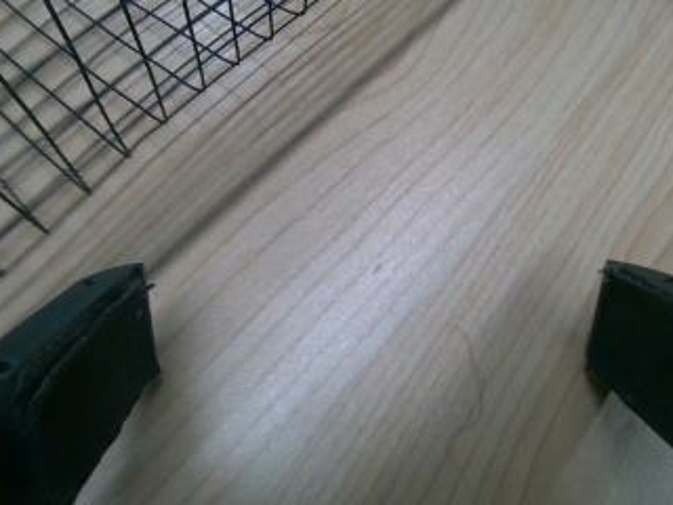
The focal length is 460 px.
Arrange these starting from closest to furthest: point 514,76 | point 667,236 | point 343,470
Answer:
1. point 343,470
2. point 667,236
3. point 514,76

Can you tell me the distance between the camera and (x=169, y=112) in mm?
124

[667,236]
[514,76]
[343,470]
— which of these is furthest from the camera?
[514,76]

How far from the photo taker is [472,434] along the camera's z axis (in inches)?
3.61

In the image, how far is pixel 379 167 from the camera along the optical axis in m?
0.118

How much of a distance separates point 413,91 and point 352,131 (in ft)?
0.073

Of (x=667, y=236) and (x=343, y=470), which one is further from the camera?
(x=667, y=236)

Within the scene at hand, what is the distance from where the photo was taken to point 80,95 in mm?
126

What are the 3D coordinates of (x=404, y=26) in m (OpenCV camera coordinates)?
(0.021, -0.069, 0.139)

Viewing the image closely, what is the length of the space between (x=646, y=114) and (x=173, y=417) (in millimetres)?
141

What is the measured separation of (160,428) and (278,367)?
0.088 ft

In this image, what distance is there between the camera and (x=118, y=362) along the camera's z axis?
7.2 centimetres

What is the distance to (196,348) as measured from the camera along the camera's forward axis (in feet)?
0.323

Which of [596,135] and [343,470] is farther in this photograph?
[596,135]

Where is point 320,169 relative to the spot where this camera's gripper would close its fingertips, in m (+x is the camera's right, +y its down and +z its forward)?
(-0.010, -0.028, 0.005)

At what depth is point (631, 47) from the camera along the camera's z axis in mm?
136

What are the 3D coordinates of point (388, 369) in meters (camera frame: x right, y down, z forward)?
(0.011, 0.025, 0.097)

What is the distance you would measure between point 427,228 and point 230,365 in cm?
5.6

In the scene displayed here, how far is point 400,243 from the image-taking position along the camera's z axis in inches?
4.29

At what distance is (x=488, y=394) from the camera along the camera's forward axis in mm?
95

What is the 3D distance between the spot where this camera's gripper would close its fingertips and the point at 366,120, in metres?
0.044

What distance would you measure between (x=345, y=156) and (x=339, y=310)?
0.136ft

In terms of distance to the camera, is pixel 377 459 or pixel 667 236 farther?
pixel 667 236

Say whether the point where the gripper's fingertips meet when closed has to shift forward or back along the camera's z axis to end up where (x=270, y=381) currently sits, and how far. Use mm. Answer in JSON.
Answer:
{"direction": "back", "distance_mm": 17}

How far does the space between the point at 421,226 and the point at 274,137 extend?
46mm

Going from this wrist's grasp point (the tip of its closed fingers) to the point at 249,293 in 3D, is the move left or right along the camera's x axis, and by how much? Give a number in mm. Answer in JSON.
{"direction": "left", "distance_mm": 26}

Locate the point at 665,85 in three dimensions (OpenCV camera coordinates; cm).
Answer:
(9.2, -4.7, 13.0)
